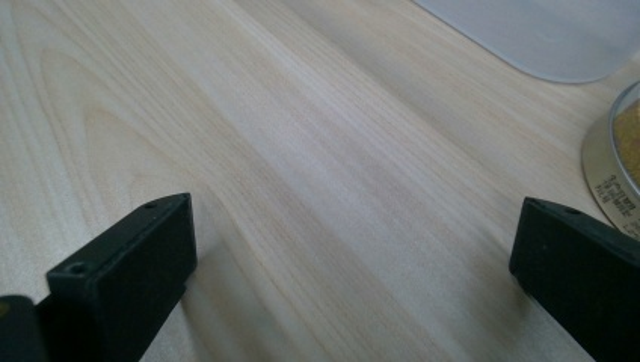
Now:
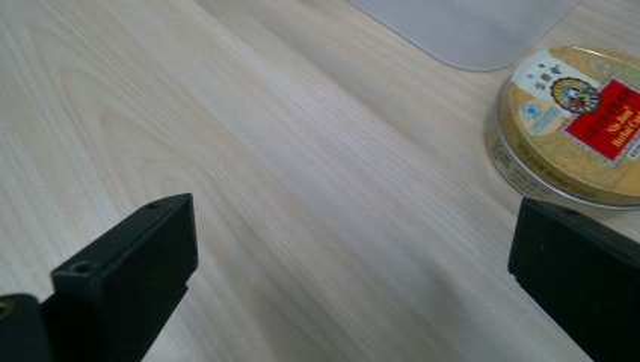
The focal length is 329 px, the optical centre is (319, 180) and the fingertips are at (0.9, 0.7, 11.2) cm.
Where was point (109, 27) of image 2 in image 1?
[106, 6]
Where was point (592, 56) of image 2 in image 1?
out of view
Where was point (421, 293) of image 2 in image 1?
out of view
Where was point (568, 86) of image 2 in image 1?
out of view
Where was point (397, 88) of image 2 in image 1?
[464, 99]
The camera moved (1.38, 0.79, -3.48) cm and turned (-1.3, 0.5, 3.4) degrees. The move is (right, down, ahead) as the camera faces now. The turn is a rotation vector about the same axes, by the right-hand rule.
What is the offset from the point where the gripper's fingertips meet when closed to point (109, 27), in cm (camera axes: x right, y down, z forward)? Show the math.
Match in image 1: (106, 6)
Lens distortion: small
Corrected for the turn = (106, 6) rotated by (1.3, -0.5, -3.4) degrees = (89, 9)
Shift in x = 89 - 109 = -20 px
Pixels from centre = 89 - 319 = -230 px
Depth = (focal length * move right - pixels from centre * move ahead) / shift = (329 * 1.38 - (-230) * (-3.48)) / (-20) = (454.02 - 800.4) / (-20) = -346.38 / (-20) = 17.3 cm
Right of the camera ~ -11.2 cm
Down from the camera ~ -8.1 cm
Offset = (right, down, depth) - fingertips = (-11.2, -8.1, 17.3) - (0.9, 0.7, 11.2) = (-12.1, -8.8, 6.1) cm
Is that point where the fingertips would close? no
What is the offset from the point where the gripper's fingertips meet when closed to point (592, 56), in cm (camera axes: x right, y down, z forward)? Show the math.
Match in image 1: out of view, so can't triangulate
Estimated depth ~ 13.4 cm
Right of the camera = (x - centre x) * depth / focal length = (592 - 319) * 13.4 / 329 = 11.1 cm
Down from the camera = (y - centre y) * depth / focal length = (56 - 180) * 13.4 / 329 = -5.1 cm
Offset = (right, down, depth) - fingertips = (11.1, -5.1, 13.4) - (0.9, 0.7, 11.2) = (10.2, -5.8, 2.2) cm
Is that point where the fingertips would close? no
